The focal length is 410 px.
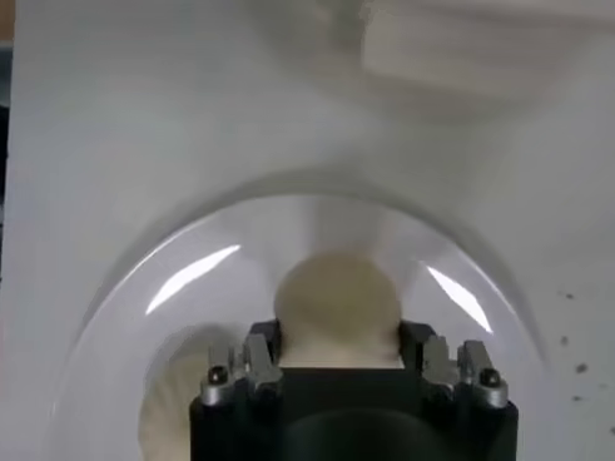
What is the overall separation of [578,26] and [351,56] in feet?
0.62

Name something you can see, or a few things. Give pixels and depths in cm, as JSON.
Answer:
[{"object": "baozi", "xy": [337, 301], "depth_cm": 22.3}]

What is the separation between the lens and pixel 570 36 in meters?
0.33

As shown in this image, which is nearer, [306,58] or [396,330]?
[396,330]

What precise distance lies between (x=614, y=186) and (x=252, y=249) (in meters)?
0.28

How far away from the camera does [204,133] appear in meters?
0.32

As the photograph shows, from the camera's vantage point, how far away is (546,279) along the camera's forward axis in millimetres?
302

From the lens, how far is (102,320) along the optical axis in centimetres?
27.9

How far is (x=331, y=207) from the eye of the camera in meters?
0.30

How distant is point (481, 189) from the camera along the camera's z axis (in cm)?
31.0

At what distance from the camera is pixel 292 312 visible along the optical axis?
22.3 cm

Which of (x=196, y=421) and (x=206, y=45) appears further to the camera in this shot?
(x=206, y=45)

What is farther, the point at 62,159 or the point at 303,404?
the point at 62,159

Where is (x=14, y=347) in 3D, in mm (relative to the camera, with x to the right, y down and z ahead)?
(-211, 84, 299)

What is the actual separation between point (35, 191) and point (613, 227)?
0.44 m

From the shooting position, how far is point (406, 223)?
29.4cm

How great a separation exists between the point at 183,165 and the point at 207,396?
210 millimetres

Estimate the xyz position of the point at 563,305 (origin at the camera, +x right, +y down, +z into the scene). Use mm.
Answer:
(192, 56, 299)
